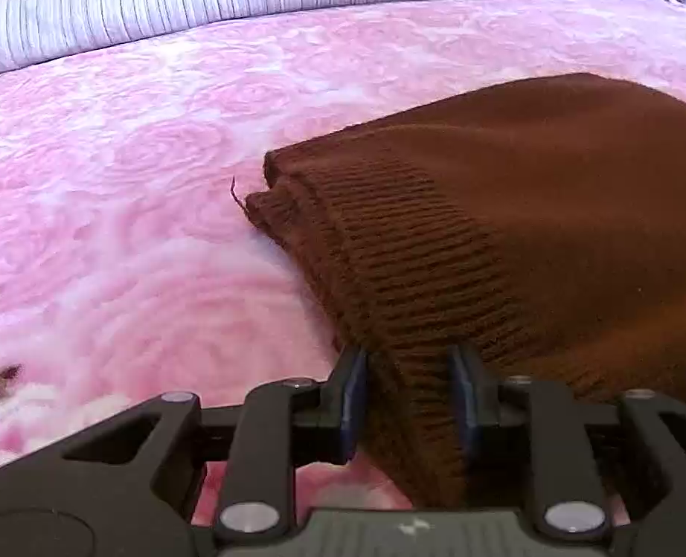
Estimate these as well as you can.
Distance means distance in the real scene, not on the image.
The segment joining the spot at <260, 6> and the spot at <65, 227> has a length of 56.6 cm.
The range from the camera to the spot at <491, 42> is 54.7 cm.
The distance from the spot at <398, 99> to the spot at <362, 320> is 28.9 cm.
The spot at <65, 227> is at a depth of 27.6 cm.
Weighing the spot at <398, 99> against the spot at <362, 320> for camera distance, the nearer is the spot at <362, 320>.
